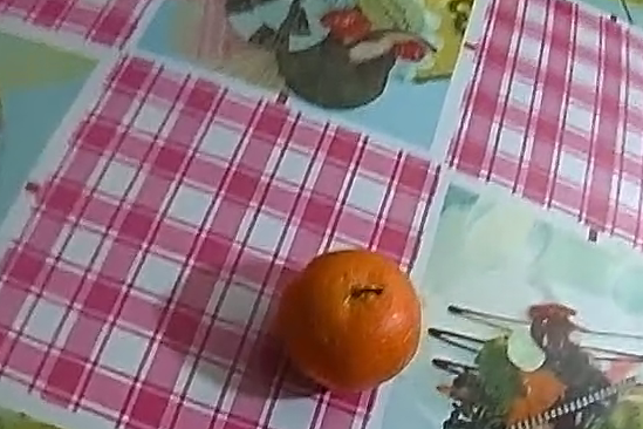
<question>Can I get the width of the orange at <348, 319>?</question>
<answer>about 39mm</answer>
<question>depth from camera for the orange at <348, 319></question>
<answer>about 189mm</answer>
